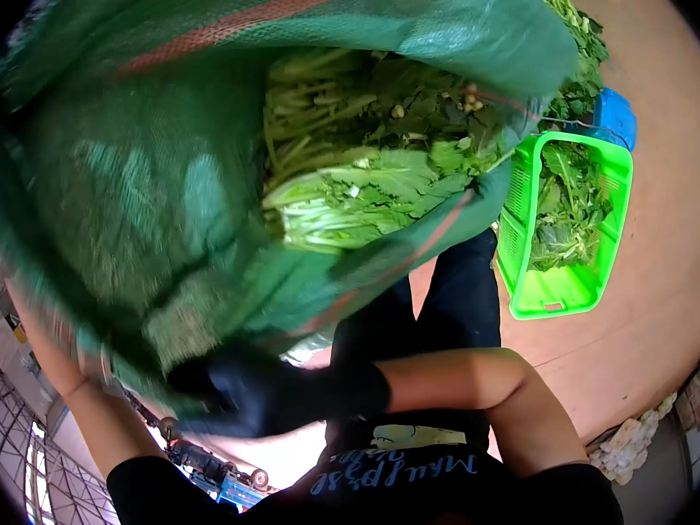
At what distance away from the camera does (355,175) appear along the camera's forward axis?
454 mm

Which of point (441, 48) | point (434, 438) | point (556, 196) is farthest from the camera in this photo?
point (556, 196)

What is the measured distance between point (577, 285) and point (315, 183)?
1221mm

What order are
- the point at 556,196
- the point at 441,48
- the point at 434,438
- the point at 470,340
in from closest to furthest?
the point at 441,48 < the point at 434,438 < the point at 470,340 < the point at 556,196

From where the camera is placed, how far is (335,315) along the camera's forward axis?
0.975 feet

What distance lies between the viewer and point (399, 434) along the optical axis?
1.014 ft

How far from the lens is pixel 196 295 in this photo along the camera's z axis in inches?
8.24

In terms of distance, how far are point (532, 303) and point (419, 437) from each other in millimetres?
928

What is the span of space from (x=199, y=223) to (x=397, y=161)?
36.6cm

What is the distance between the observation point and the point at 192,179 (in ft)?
0.66

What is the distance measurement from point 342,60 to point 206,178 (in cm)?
27.6

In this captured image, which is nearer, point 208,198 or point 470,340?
point 208,198

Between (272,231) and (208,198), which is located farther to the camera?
(272,231)

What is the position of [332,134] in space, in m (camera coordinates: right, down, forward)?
(-0.030, -0.215, 0.418)

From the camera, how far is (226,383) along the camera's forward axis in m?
0.14

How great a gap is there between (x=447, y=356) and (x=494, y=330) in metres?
0.39

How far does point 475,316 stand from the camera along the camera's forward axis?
1.761 ft

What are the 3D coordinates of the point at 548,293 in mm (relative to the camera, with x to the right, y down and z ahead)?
(876, 138, 950)

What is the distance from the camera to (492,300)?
1.941ft

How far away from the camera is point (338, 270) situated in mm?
282

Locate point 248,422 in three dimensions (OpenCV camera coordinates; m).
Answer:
(-0.064, 0.100, 0.138)

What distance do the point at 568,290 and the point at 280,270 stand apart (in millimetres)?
1218

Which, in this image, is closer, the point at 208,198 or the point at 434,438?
the point at 208,198
